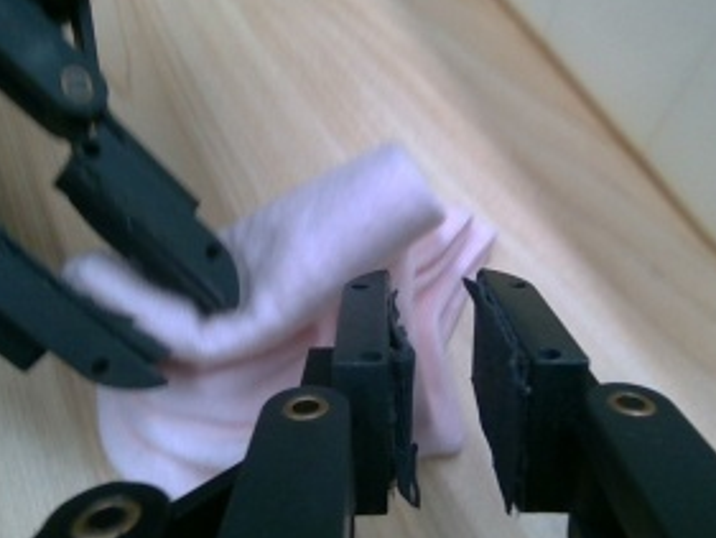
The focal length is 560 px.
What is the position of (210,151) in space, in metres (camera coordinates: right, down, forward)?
(-0.045, -0.035, 0.171)

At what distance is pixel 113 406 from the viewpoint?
124 mm

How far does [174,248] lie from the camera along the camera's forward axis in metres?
0.106

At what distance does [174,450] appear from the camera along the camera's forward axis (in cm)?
11.0

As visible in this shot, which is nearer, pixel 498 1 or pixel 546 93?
pixel 546 93

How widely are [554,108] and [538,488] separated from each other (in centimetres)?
15.1

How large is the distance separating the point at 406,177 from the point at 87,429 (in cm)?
9.3

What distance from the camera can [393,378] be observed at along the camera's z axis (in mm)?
67

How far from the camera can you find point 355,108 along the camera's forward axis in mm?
183

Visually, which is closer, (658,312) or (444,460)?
(444,460)

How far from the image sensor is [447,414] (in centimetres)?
12.5

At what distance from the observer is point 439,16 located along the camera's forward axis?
0.209m

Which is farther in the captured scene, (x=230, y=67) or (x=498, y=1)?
(x=498, y=1)

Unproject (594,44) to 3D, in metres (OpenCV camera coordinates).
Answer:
(0.075, -0.071, 0.172)

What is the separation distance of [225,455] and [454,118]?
0.127 metres

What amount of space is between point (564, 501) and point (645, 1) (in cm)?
13.9

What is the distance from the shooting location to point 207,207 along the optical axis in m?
0.160
